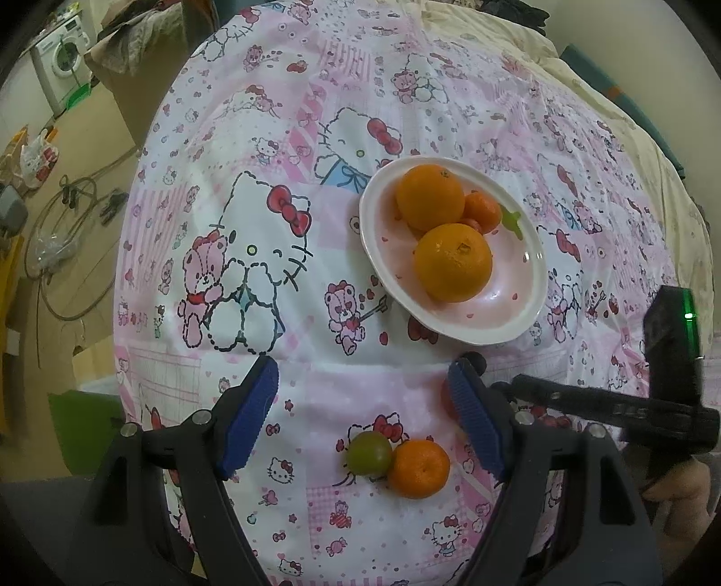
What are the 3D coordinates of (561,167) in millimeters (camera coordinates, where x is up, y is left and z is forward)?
(203, -331, 340)

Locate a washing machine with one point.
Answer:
(59, 63)

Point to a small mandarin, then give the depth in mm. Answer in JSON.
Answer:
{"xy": [483, 211], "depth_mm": 243}

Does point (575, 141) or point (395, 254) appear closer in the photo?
point (395, 254)

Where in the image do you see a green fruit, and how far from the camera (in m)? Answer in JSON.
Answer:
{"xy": [368, 452], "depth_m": 0.153}

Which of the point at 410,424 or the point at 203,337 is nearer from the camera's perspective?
the point at 203,337

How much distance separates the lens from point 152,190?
0.685ft

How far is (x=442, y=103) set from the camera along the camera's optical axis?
0.299m

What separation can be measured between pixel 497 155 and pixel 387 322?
0.288m

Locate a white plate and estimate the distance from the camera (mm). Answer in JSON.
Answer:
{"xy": [530, 311], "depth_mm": 222}

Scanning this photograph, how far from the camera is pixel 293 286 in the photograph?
0.190 meters

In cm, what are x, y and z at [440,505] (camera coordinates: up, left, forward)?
(-16.4, -6.0, 15.7)

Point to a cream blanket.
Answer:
[647, 159]

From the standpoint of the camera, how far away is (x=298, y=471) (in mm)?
150

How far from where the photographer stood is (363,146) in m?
0.264

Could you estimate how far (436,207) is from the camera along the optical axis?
0.218 m

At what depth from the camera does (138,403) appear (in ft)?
0.534

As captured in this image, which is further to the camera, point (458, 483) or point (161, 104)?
point (161, 104)

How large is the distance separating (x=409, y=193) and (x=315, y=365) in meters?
0.156

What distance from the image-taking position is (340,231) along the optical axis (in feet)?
0.720

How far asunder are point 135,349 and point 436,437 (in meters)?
0.261

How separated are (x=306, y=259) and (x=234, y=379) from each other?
0.323ft
